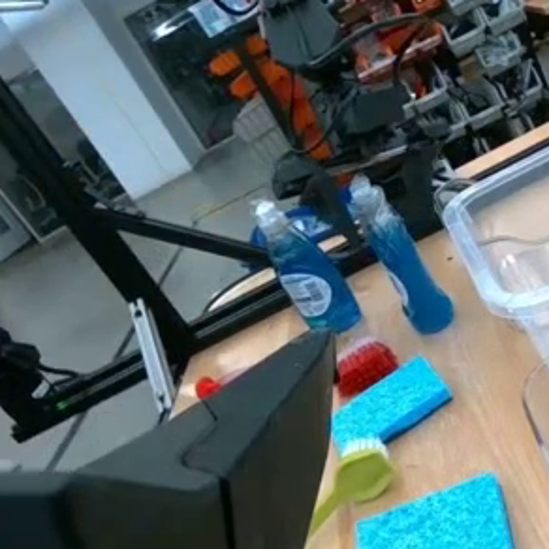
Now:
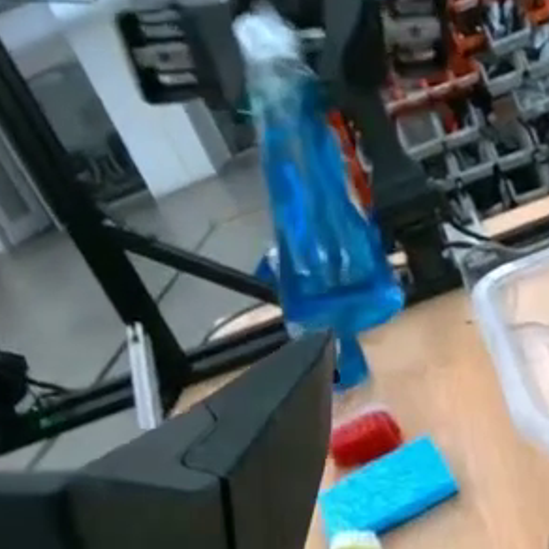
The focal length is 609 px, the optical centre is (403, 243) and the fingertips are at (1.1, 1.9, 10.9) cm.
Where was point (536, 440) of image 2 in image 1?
[502, 312]
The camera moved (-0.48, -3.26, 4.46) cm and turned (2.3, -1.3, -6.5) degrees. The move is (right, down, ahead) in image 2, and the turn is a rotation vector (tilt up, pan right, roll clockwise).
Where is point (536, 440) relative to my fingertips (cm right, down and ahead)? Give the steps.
Same point in image 1: (502, 312)
Lens distortion: small
Corrected for the turn = (502, 312) rotated by (-2.3, 1.3, 6.5) degrees = (507, 349)
Disparity in y = 349 - 440 = -91 px
Pixels from centre = 349 - 243 = 106 px
Depth = (focal length * move down - pixels from centre * move ahead) / disparity = (609 * (-3.26) - 106 * 4.46) / (-91) = (-1985.34 - 472.76) / (-91) = -2458.1 / (-91) = 27.0 cm
Right of the camera = (x - centre x) * depth / focal length = (536 - 403) * 27.0 / 609 = 5.9 cm
Down from the camera = (y - centre y) * depth / focal length = (440 - 243) * 27.0 / 609 = 8.7 cm
Offset = (right, down, depth) - fingertips = (5.9, 8.7, 27.0) - (1.1, 1.9, 10.9) = (4.8, 6.8, 16.1) cm
Would the fingertips close on that exact spot? no
